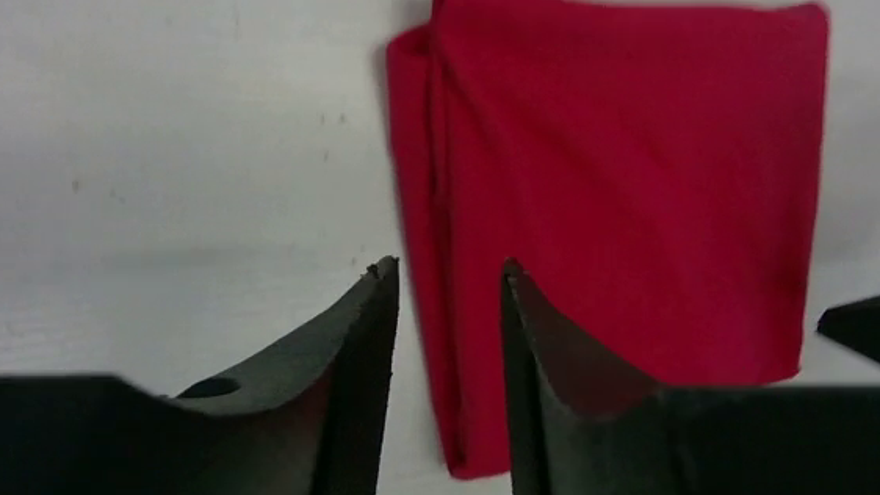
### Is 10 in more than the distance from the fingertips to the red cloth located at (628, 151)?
yes

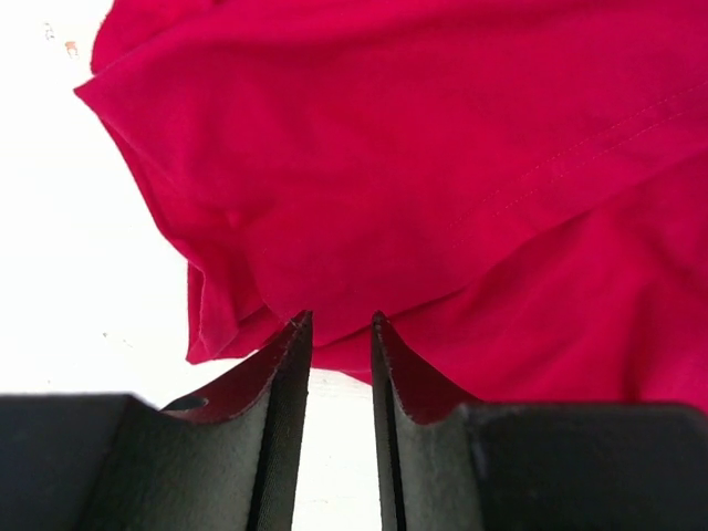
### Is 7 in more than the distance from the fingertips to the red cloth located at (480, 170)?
yes

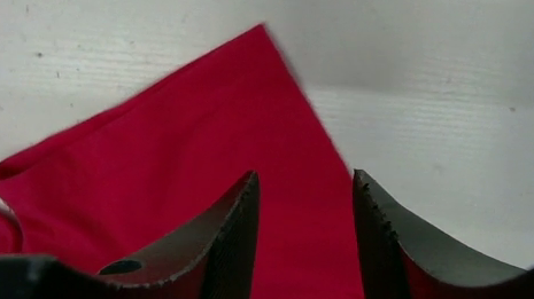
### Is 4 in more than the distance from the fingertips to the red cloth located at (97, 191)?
no

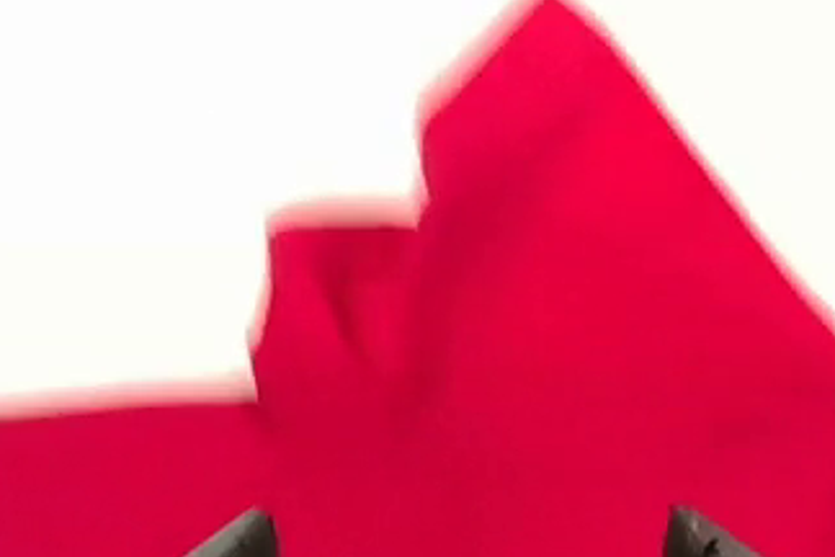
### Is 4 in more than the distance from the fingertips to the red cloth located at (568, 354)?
no

